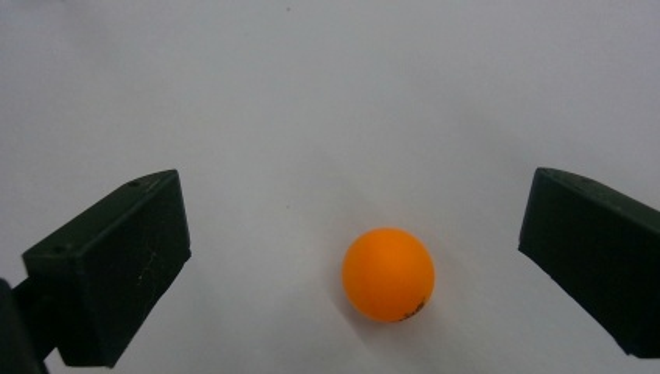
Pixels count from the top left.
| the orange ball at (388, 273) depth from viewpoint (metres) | 0.131 |
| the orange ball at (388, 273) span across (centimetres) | 3.6 |
